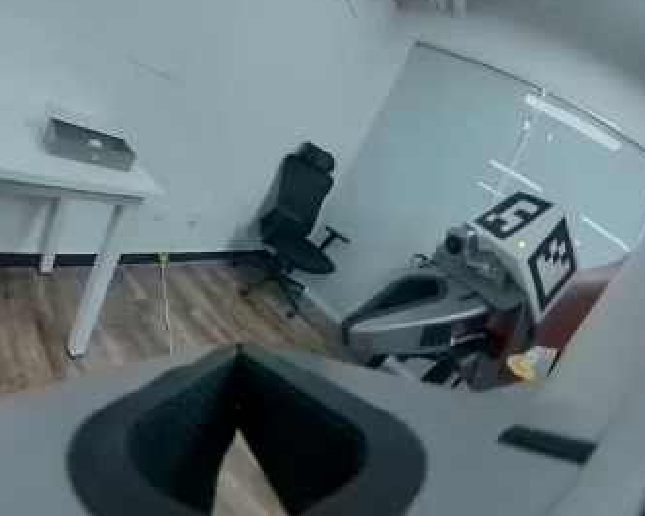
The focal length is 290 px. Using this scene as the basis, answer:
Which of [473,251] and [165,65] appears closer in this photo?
[473,251]

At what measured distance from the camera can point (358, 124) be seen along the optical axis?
223.4 centimetres

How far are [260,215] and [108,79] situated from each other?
156.0cm

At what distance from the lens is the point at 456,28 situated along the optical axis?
186.6cm

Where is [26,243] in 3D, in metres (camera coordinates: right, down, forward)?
(-1.148, -0.008, 0.786)

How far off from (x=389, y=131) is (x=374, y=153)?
203mm

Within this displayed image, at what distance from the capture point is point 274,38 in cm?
121.9

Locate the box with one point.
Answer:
(86, 141)

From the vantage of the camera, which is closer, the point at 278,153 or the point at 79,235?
the point at 79,235

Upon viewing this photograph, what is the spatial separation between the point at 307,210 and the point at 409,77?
1.313 meters

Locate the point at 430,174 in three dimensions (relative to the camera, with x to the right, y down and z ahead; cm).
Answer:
(79.7, -57.0, 209.5)

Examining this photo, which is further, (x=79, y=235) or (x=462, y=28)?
(x=462, y=28)

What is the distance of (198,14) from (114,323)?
1.342 m

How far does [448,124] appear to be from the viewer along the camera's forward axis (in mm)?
2010

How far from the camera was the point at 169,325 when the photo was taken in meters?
1.267

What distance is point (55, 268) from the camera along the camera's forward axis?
96.1 cm

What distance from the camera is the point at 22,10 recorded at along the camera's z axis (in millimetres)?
342

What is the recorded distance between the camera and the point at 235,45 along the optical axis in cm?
106.6
